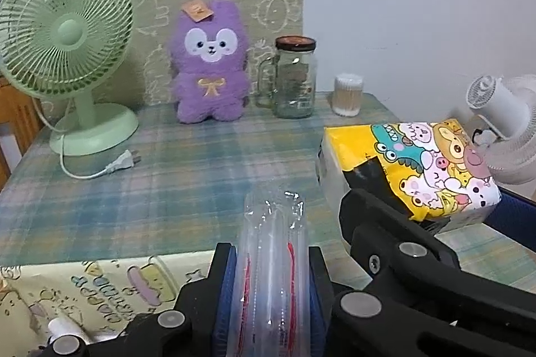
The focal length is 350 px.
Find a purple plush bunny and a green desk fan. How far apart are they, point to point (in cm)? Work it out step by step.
Purple plush bunny: at (209, 51), depth ~ 56.4 cm
Green desk fan: at (62, 26), depth ~ 36.9 cm
Gap in the image plane ~ 16.9 cm
Depth gap = 56.4 - 36.9 = 19.5 cm
Straight-line distance = sqrt(gap in the image plane**2 + depth gap**2) = sqrt(16.9**2 + 19.5**2) = 25.8 cm
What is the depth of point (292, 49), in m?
0.563
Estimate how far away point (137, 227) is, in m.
0.386
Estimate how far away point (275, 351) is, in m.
0.085
